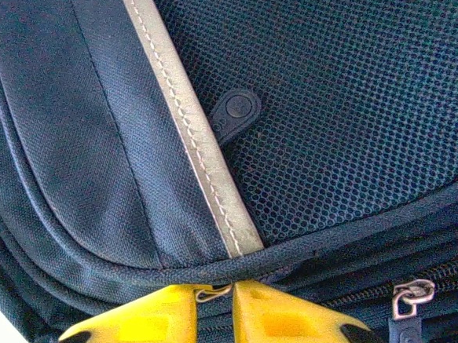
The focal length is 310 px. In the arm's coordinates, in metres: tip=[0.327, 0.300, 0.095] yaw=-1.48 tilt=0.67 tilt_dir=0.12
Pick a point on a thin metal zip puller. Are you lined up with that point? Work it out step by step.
Thin metal zip puller: at (213, 293)
Going straight down, the gripper lands at: (214, 294)
Error right in the picture ~ 0.000 m
Error up in the picture ~ 0.001 m
Picture right, in the arm's axes = (cos(yaw), sin(yaw)) = (cos(-1.48), sin(-1.48)) = (0.091, -0.996)
Picture up, in the arm's axes = (-sin(yaw), cos(yaw)) = (0.996, 0.091)
Move = error right * picture right + error up * picture up = 0.000 * (0.091, -0.996) + 0.001 * (0.996, 0.091) = (0.001, 0.000) m
New position = tip + move = (0.327, 0.300) + (0.001, 0.000) = (0.328, 0.300) m
Length of the move = sqrt(0.001**2 + 0.000**2) = 0.001 m
Lined up (within 0.02 m)? 0.001 < 0.02, so yes
